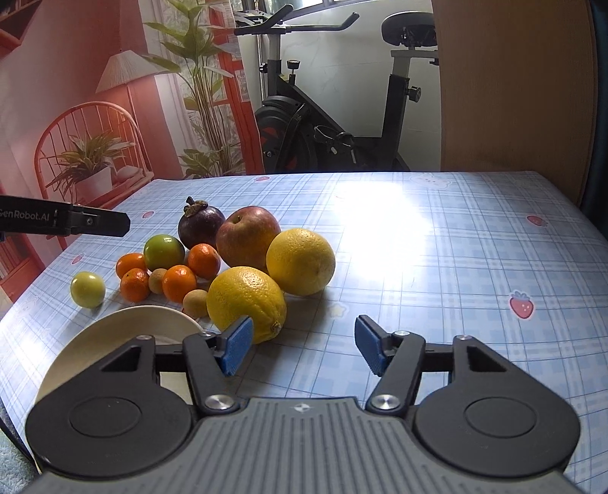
How far away does the white plate at (125, 331) sit from the point where this was shot?
roughly 22.5 cm
How far away does pixel (265, 99) sit from the point where this was shot?
roughly 118.4 cm
How far away does the small yellow-green fruit at (87, 289) sit from the point where this was shot?
roughly 26.1 cm
How far away does pixel (261, 160) sit from the point where this was shot?
roughly 129.6 cm
